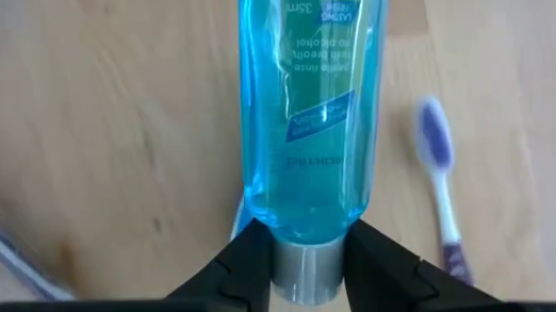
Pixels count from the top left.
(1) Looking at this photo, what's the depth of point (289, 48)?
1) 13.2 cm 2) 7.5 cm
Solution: 2)
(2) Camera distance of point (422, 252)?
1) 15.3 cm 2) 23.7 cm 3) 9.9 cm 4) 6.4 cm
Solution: 1)
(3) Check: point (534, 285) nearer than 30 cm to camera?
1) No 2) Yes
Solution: 2)
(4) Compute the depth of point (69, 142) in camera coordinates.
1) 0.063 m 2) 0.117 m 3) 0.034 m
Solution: 2)
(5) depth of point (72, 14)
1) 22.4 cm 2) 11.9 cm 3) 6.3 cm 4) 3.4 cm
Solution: 2)
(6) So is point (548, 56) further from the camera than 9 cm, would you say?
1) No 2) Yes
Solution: 2)
